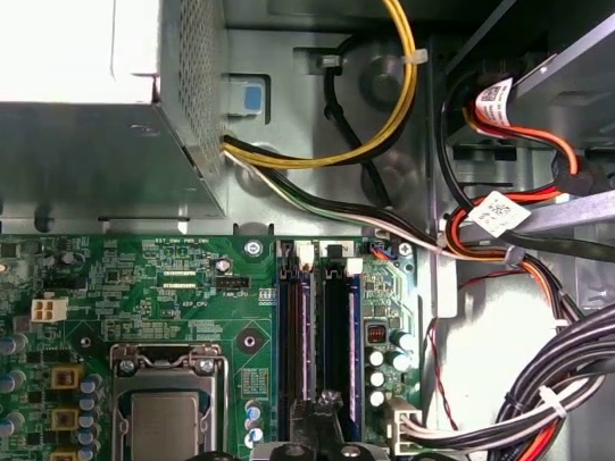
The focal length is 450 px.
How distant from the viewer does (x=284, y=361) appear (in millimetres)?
205

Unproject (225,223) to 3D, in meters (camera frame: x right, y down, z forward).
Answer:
(-0.040, -0.004, 0.221)

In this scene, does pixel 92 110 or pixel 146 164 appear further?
pixel 146 164

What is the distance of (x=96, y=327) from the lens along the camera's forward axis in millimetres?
201

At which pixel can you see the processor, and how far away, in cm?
(165, 430), 19.4 cm

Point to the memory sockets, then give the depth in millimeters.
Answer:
[334,318], 201 millimeters

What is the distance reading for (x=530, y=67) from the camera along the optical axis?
0.163 meters

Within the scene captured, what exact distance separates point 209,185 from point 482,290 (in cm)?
15.9

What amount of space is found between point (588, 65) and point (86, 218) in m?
0.208

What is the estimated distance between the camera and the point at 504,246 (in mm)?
205

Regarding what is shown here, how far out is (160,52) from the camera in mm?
74

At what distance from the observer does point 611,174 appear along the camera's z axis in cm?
24.0

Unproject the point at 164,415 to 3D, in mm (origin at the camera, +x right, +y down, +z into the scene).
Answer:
(-64, 82, 195)

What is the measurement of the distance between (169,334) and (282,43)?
0.157m

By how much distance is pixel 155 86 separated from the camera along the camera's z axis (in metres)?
0.073

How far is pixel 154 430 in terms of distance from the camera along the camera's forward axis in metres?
0.193

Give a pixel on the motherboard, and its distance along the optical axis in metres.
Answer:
(96,294), 0.203 metres

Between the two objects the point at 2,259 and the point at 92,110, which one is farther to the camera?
the point at 2,259

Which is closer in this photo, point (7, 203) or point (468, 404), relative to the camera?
point (7, 203)

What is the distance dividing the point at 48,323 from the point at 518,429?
0.201 metres
